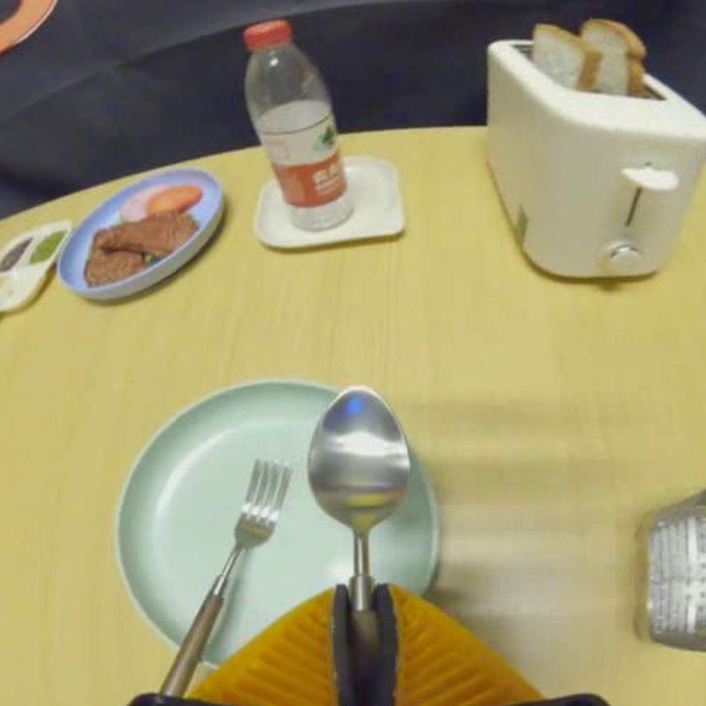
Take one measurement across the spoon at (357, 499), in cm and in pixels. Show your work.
Real span ~ 3.1 cm
Edge pixels: (326, 510), (408, 483)
Apparent span = sqrt((408 - 326)**2 + (510 - 483)**2) = 86 px
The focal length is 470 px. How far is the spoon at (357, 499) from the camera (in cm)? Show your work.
Depth = focal length * real span / apparent span = 470 * 3.1 / 86 = 16.9 cm
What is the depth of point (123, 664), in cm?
22.7
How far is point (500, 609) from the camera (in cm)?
23.0
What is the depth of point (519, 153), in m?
0.306
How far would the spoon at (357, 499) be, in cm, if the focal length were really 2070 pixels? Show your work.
Depth = focal length * real span / apparent span = 2070 * 3.1 / 86 = 74.6 cm
